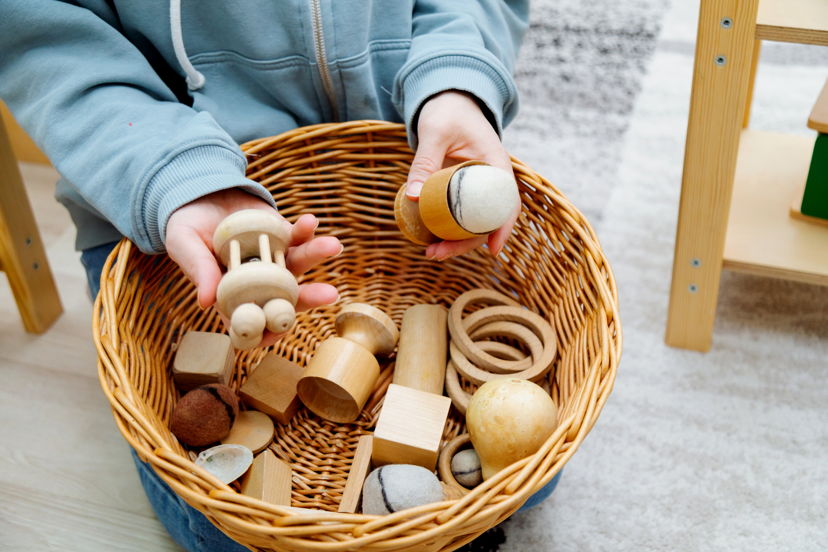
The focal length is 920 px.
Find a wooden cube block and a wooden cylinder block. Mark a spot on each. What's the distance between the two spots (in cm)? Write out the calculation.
Wooden cube block: pixel (410, 427), depth ≈ 64.1 cm
Wooden cylinder block: pixel (422, 349), depth ≈ 71.2 cm
Difference in the image plane ≈ 4.9 cm
Depth difference = 71.2 - 64.1 = 7.1 cm
Straight-line distance = sqrt(difference in the image plane^2 + depth difference^2) = sqrt(4.9^2 + 7.1^2) = 8.6 cm
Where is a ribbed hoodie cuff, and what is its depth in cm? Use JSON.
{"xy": [187, 188], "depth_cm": 64.5}
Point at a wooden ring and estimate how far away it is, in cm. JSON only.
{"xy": [513, 317], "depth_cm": 73.1}
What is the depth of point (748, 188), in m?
0.90
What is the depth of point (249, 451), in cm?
65.2
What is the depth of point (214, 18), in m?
0.73
